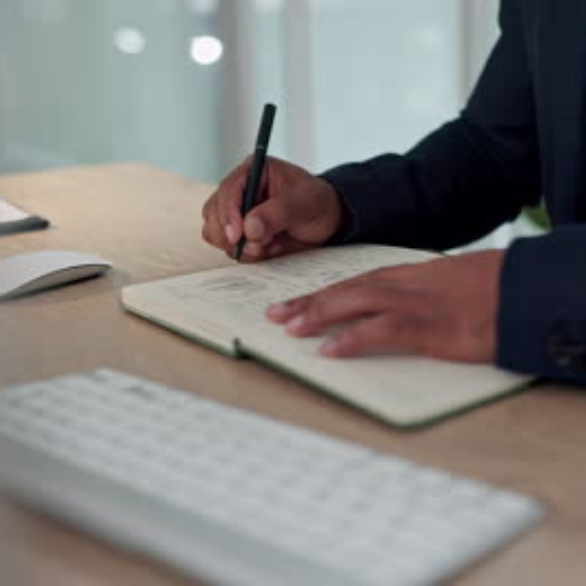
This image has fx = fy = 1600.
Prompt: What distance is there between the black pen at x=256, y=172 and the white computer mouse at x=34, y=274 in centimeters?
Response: 19

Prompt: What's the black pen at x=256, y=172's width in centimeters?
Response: 1

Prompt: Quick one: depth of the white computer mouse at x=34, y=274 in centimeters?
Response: 119

